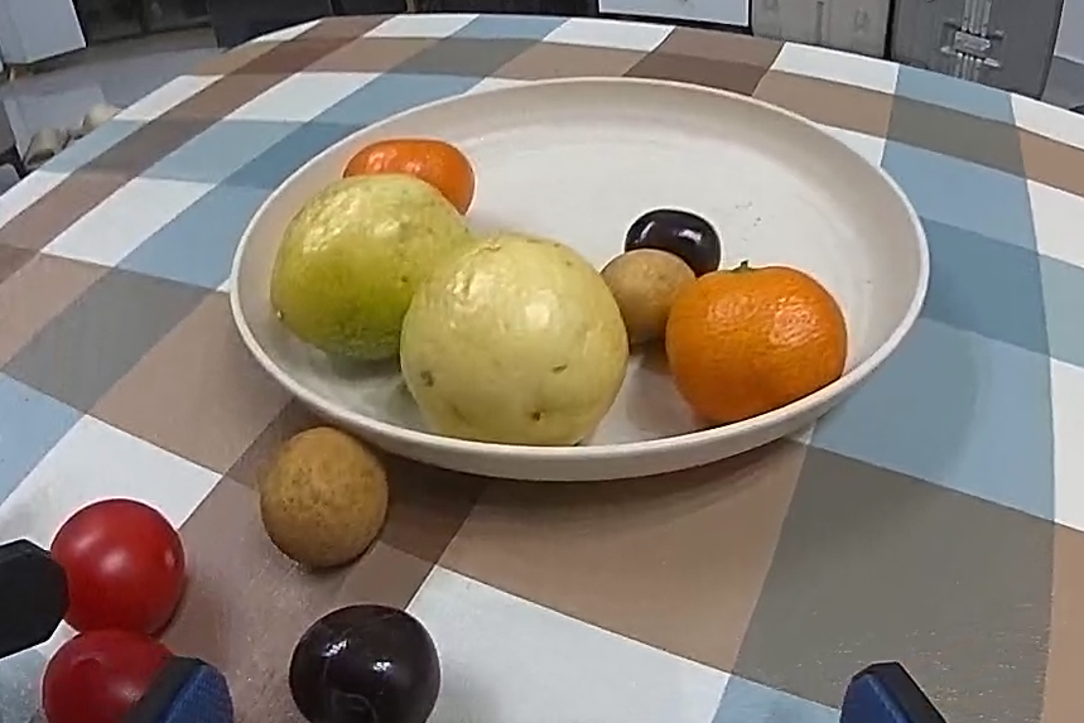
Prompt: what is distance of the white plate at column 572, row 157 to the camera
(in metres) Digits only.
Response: 0.269

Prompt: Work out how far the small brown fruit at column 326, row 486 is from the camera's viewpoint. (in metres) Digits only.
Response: 0.148

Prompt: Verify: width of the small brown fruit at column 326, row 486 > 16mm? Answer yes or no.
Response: Yes

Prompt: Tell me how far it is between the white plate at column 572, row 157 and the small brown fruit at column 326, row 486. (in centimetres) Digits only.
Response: 17.7

